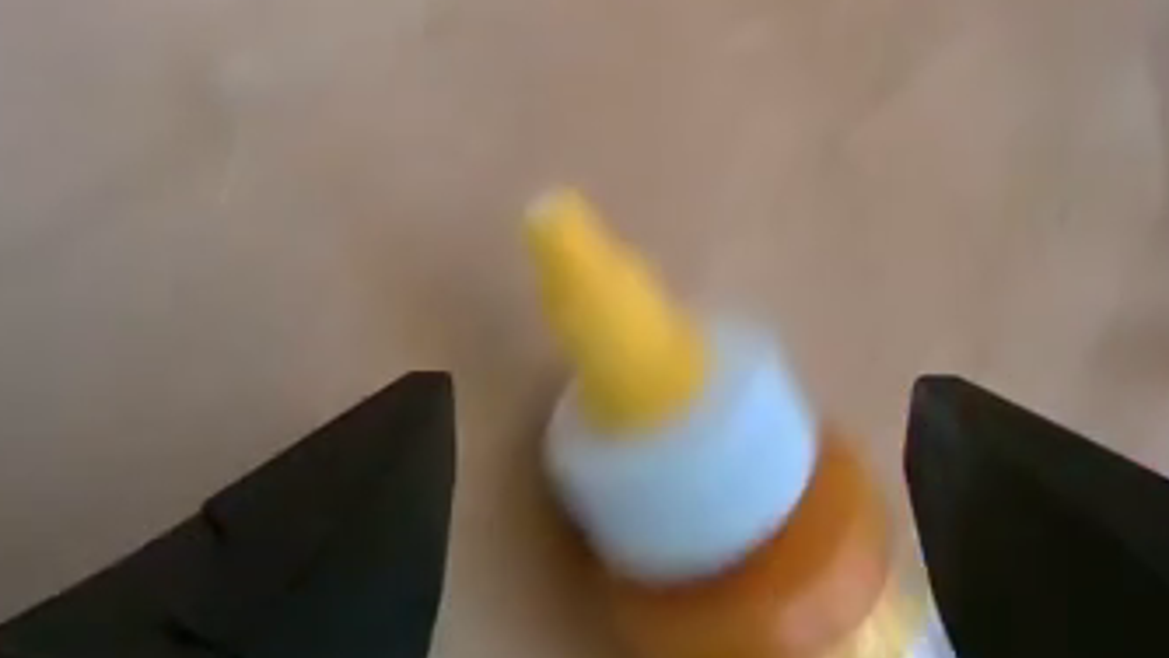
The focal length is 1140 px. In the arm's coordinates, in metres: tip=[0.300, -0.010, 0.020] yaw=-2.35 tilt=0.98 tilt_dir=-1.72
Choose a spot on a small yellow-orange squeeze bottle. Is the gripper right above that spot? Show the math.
Small yellow-orange squeeze bottle: pixel (747, 551)
Spot straight below the gripper: (580, 424)
Error right in the picture ≈ 0.018 m
Error up in the picture ≈ -0.014 m
Picture right, in the arm's axes = (cos(yaw), sin(yaw)) = (cos(-2.35), sin(-2.35)) = (-0.703, -0.711)
Picture up, in the arm's axes = (-sin(yaw), cos(yaw)) = (0.711, -0.703)
Move = error right × picture right + error up × picture up = 0.018 × (-0.703, -0.711) + (-0.014) × (0.711, -0.703) = (-0.023, -0.003) m
Goal = tip + move = (0.300, -0.010) + (-0.023, -0.003) = (0.277, -0.013) m
Distance to move = √((-0.023)² + (-0.003)²) = 0.023 m
Lined up (within 0.02 m)? 0.023 ≥ 0.02, so no
